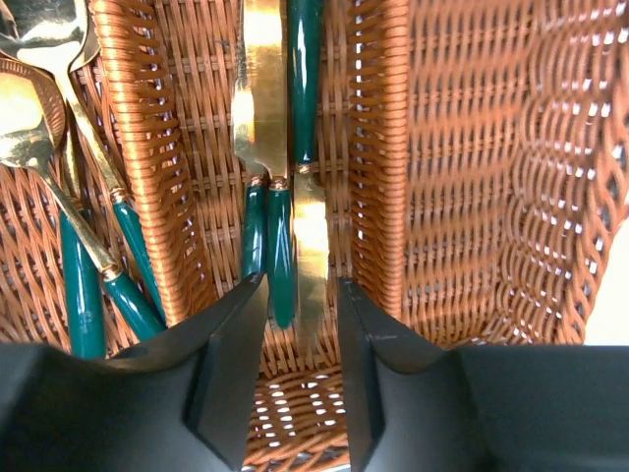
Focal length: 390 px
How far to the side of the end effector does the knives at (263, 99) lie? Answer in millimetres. 16 millimetres to the left
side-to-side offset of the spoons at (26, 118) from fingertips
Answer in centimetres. 10.6 centimetres to the left
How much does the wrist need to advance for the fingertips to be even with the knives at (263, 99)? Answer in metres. 0.066 metres
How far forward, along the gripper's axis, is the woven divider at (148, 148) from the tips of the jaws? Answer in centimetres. 1.9 centimetres
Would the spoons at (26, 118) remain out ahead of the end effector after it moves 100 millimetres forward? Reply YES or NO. NO
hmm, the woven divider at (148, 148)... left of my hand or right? left
